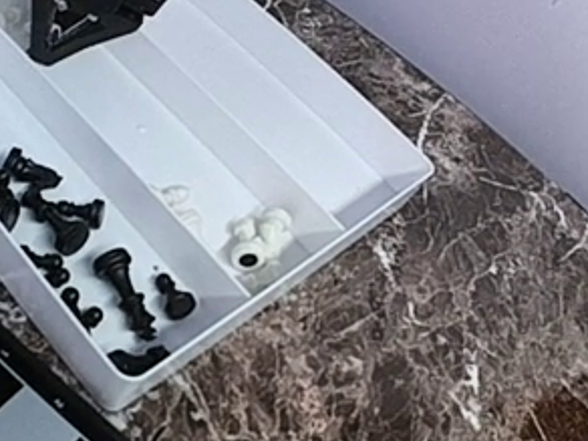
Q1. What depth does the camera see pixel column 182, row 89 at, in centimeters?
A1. 41.1

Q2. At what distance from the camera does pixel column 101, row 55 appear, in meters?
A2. 0.428

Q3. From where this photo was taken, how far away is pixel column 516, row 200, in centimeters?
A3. 53.6

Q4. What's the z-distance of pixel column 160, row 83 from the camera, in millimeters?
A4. 418

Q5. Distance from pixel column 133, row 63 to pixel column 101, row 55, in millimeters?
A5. 23

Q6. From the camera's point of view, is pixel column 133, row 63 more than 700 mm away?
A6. no

